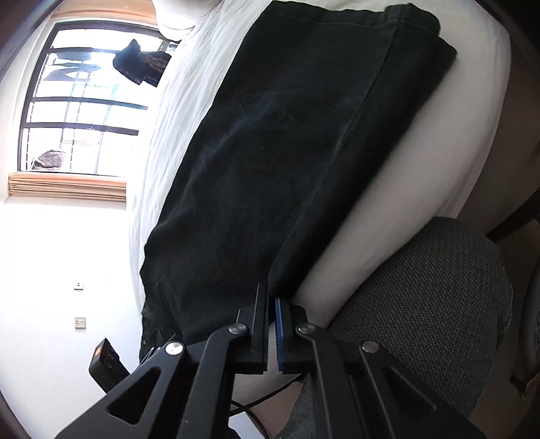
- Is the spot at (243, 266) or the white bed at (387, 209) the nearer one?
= white bed at (387, 209)
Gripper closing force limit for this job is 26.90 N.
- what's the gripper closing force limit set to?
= The closing force limit is 26.90 N.
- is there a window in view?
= Yes, there's a window at the upper left of the photo.
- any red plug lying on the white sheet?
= No, none there.
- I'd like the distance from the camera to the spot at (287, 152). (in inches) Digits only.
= 4.9
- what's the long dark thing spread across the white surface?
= It's a piece of black fabric, maybe a garment, laid out flat.
